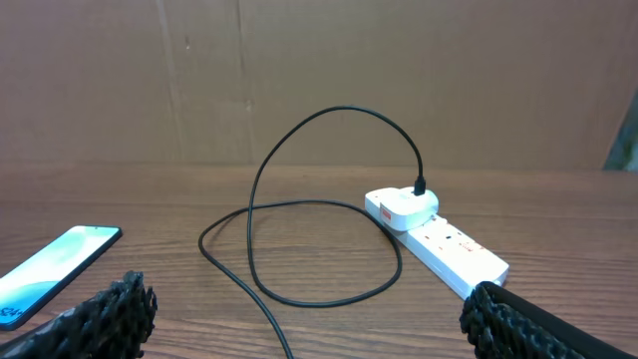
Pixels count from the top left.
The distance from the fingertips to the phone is 407mm.
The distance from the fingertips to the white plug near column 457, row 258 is 296mm.
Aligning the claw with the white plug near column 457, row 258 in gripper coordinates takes 149mm right and 150mm down.
